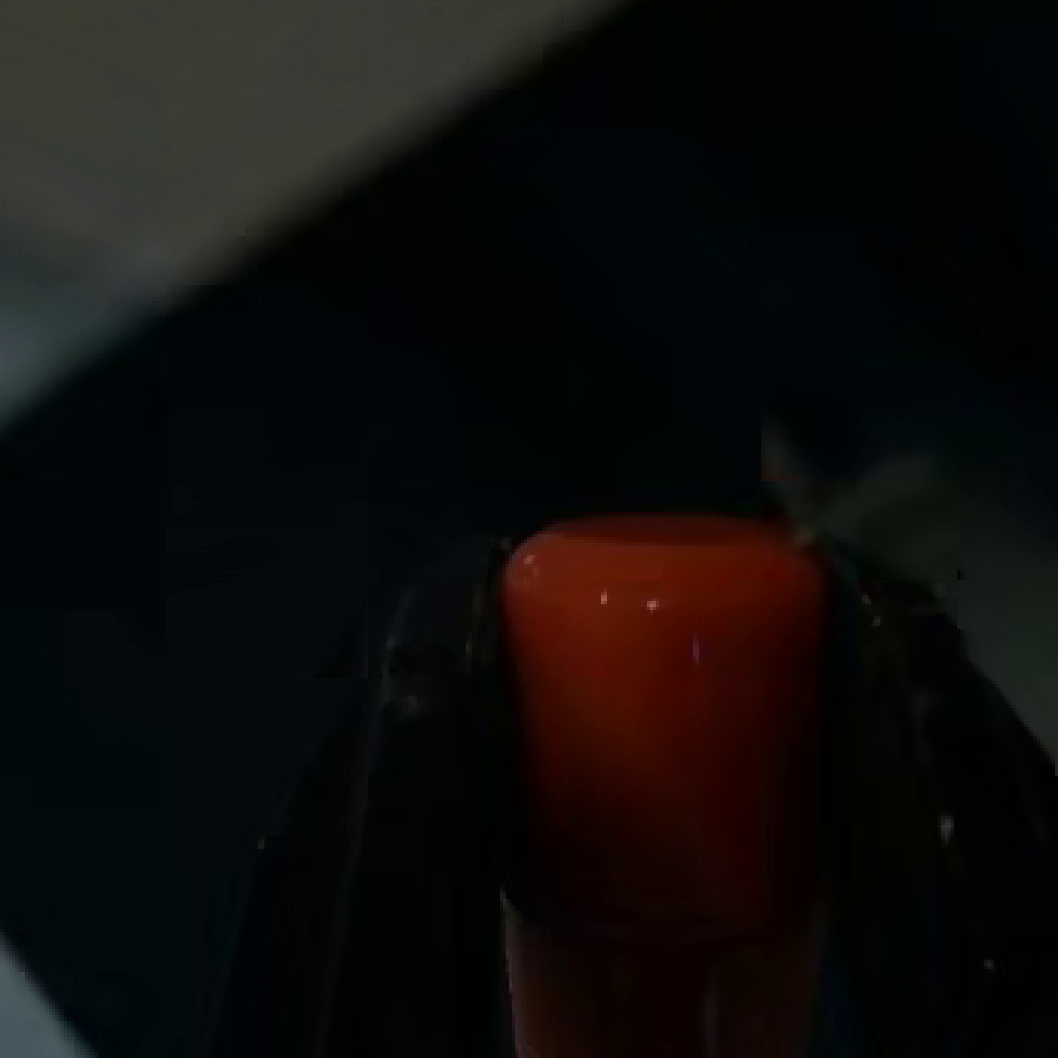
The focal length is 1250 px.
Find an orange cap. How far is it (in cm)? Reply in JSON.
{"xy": [663, 633], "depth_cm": 8.8}
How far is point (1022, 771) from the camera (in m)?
0.078
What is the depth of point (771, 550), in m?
0.094
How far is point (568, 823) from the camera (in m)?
0.090
